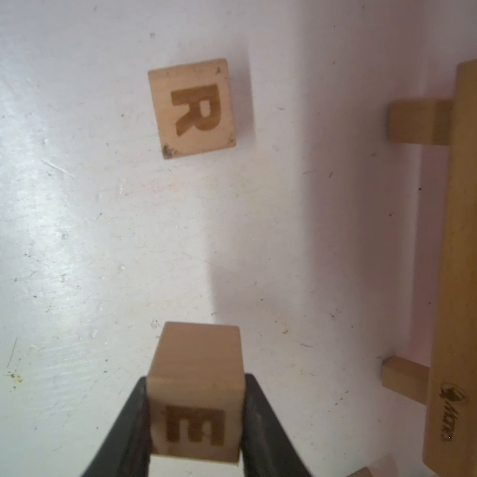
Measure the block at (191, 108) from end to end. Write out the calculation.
True size ~ 2.9 cm
Edge pixels: (155, 115), (231, 101)
Size in pixels = sqrt((231 - 155)**2 + (115 - 101)**2) = 77 px
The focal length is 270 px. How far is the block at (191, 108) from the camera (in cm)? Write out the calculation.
Depth = focal length * true size / size in pixels = 270 * 2.9 / 77 = 10.2 cm
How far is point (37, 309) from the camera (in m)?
0.147
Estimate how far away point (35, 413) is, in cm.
16.5
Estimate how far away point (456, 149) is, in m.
0.113
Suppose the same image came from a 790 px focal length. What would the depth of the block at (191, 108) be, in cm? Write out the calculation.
Depth = focal length * true size / size in pixels = 790 * 2.9 / 77 = 29.8 cm
